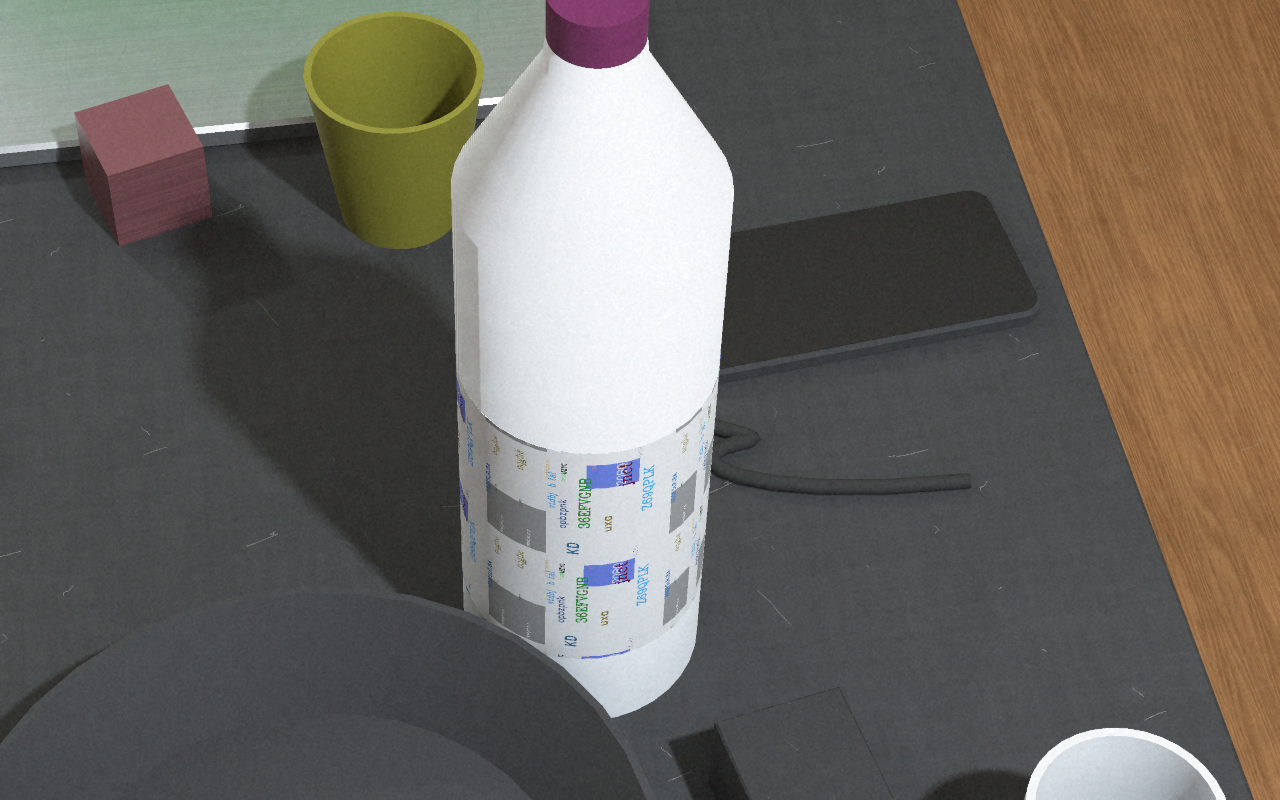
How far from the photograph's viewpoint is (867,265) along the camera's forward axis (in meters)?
1.107

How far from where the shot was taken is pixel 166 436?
104.5 centimetres

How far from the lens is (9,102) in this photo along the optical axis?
1149 millimetres

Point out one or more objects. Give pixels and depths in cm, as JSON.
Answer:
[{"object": "bottle", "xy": [590, 354], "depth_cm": 81.0}, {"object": "cup", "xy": [389, 93], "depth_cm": 112.0}]

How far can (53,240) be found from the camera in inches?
43.80

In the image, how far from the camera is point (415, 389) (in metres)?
1.065

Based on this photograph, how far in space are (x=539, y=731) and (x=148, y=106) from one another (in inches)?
13.54

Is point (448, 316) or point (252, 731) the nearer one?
point (252, 731)

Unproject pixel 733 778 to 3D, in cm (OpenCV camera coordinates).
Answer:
(3.2, 13.1, 91.1)

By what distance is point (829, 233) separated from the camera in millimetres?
1119

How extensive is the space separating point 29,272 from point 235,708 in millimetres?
248

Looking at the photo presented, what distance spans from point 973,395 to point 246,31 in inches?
14.59

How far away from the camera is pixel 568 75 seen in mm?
763

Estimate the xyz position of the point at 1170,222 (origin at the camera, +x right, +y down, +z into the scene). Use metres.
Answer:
(0.403, -0.135, 1.998)

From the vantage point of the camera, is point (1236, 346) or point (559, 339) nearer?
point (559, 339)

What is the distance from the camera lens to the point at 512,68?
117.4cm

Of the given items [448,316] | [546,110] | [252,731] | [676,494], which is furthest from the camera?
[448,316]

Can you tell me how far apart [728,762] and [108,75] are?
0.453 metres
